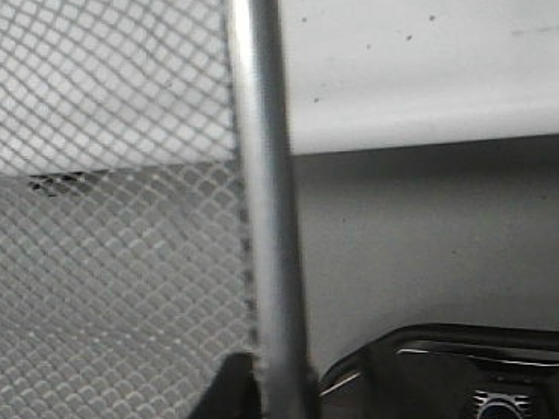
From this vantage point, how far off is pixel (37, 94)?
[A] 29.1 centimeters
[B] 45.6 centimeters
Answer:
[A]
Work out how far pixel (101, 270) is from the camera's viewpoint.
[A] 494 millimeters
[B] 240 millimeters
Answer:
[B]
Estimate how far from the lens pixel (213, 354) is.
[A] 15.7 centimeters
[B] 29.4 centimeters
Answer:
[A]
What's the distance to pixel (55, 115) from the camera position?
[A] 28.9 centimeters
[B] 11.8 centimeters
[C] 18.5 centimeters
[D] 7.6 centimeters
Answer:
[A]
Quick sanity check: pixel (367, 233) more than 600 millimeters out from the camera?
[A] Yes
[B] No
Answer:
[A]
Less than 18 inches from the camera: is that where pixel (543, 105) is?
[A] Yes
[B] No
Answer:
[A]
